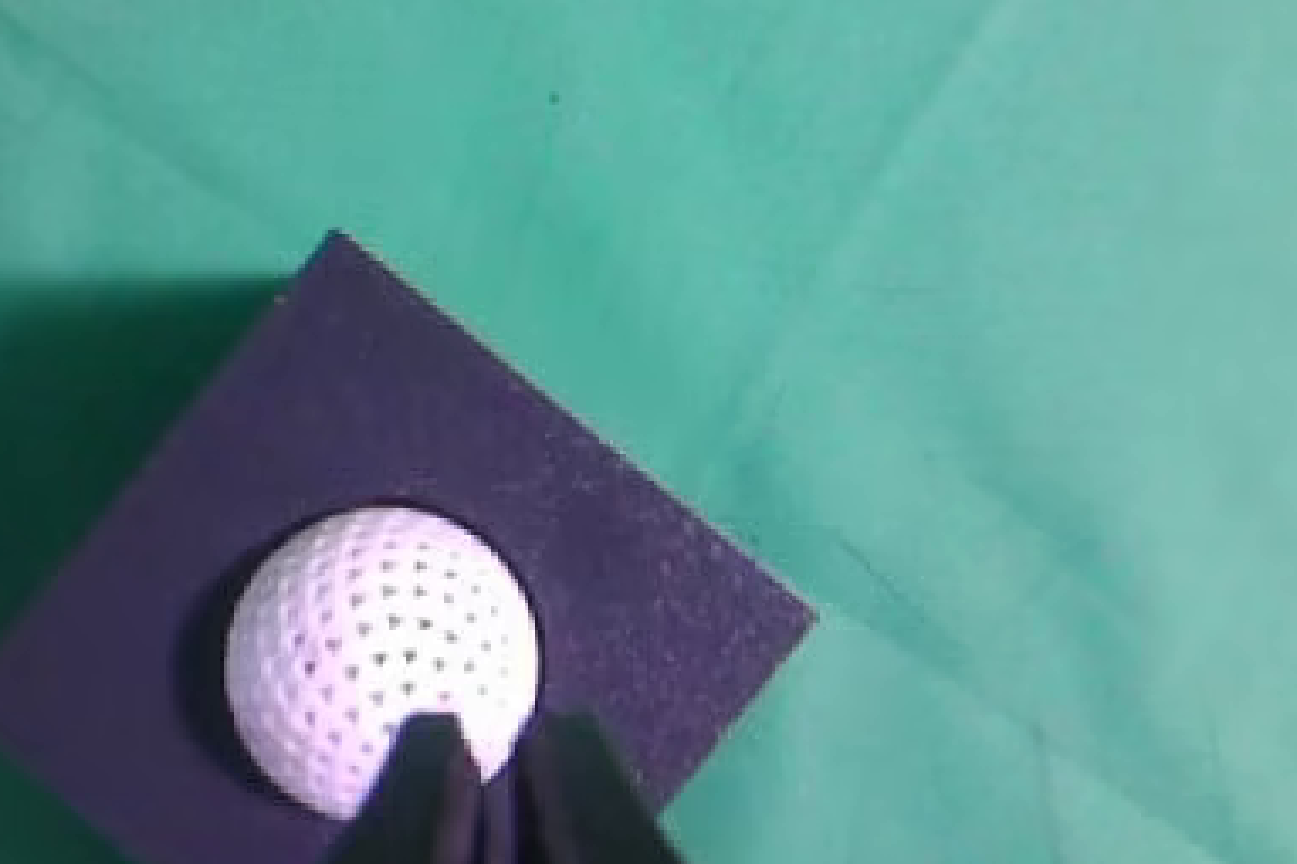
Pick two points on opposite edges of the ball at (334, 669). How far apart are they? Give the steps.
Physical span: about 4.1 cm
Edge pixels: (227, 704), (530, 607)
Apparent span = sqrt((530 - 227)^2 + (704 - 607)^2) = 318 px
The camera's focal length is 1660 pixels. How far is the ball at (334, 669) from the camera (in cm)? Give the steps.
Distance from the camera = focal length * physical span / apparent span = 1660 * 4.1 / 318 = 21.4 cm
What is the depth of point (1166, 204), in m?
0.31
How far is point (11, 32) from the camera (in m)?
0.32
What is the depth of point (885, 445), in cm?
30.9
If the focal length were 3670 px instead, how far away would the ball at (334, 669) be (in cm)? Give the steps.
Distance from the camera = focal length * physical span / apparent span = 3670 * 4.1 / 318 = 47.3 cm
